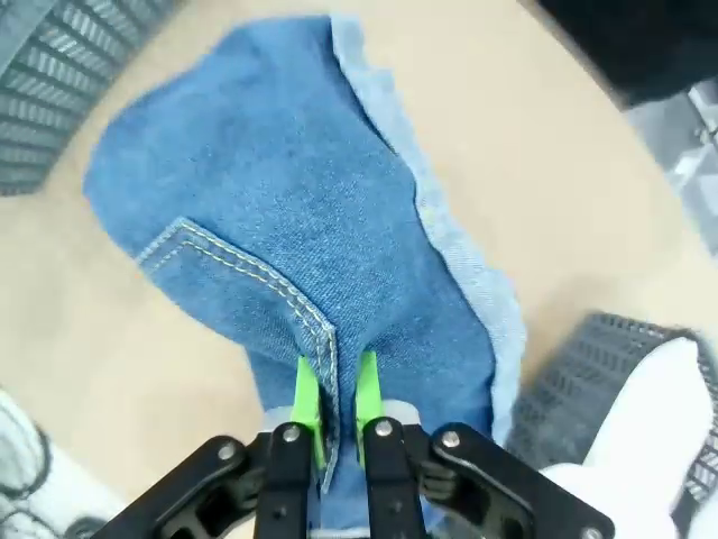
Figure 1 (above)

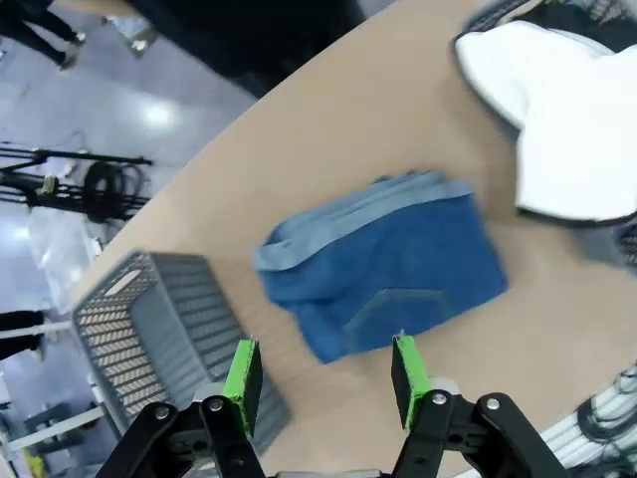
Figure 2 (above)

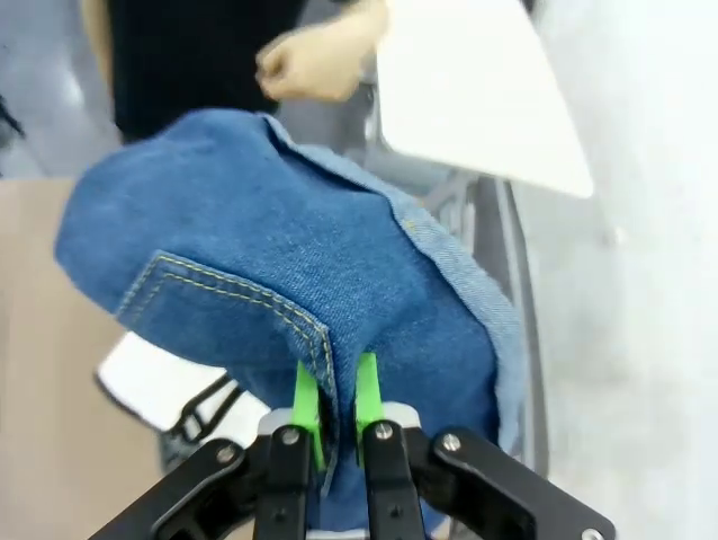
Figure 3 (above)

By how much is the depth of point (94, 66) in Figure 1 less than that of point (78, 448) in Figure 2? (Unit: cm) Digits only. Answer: 178.4
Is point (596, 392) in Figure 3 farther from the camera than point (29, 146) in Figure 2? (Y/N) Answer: N
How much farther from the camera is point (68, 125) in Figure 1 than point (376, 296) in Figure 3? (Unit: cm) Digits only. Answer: 12.0
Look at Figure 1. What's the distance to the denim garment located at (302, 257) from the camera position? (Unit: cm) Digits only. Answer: 12.9
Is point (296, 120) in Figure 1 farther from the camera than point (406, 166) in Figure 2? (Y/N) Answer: N
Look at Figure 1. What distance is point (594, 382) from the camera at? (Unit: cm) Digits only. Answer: 26.1
